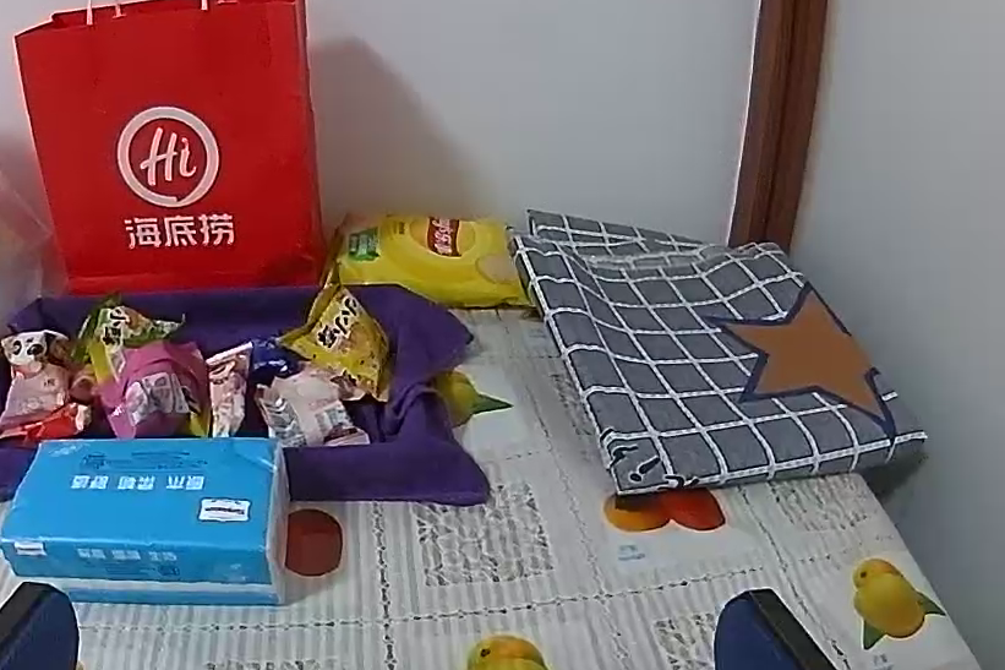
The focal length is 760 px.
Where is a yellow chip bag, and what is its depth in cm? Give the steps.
Position in the image: (344, 342)
Opposite edges: (310, 311), (387, 372)
Apparent size = √((387 − 310)² + (372 − 311)²) = 98 px
Actual size ≈ 6.9 cm
Depth = focal length × actual size / apparent size = 760 × 6.9 / 98 = 53.5 cm
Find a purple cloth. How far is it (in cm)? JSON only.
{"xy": [413, 458], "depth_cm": 45.8}
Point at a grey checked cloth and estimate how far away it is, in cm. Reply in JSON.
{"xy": [637, 309], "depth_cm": 61.8}
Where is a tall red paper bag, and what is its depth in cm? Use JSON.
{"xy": [168, 109], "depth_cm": 53.4}
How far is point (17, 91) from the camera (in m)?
0.623
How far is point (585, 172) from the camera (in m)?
0.728
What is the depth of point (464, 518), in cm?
45.6
